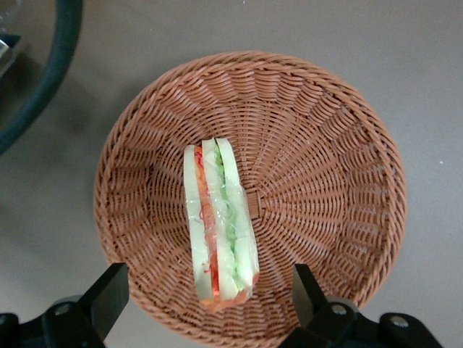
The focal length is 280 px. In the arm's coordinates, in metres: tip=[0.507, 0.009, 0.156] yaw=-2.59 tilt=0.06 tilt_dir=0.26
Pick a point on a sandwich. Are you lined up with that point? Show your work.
Sandwich: at (218, 220)
Going straight down, the gripper lands at: (221, 234)
Gap right in the picture: about -0.002 m
Gap up in the picture: about 0.008 m
Picture right, in the arm's axes = (cos(yaw), sin(yaw)) = (cos(-2.59), sin(-2.59)) = (-0.852, -0.524)
Picture up, in the arm's axes = (-sin(yaw), cos(yaw)) = (0.524, -0.852)
Move = gap right * picture right + gap up * picture up = -0.002 * (-0.852, -0.524) + 0.008 * (0.524, -0.852) = (0.006, -0.006) m
New position = tip + move = (0.507, 0.009) + (0.006, -0.006) = (0.513, 0.003) m
Distance to move = sqrt(0.006^2 + (-0.006)^2) = 0.008 m
Lined up (within 0.02 m)? 0.008 < 0.02, so yes
